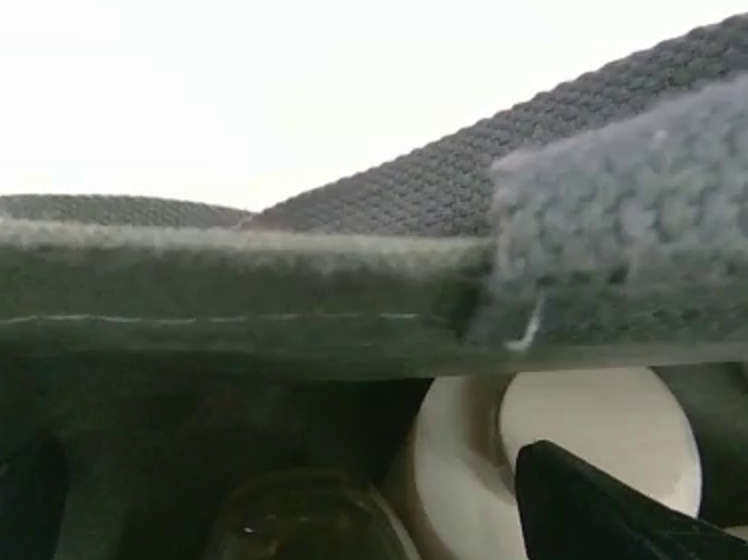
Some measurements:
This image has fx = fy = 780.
In the photo, the woven strap handle at (x=717, y=183) is found to the right of the gripper.
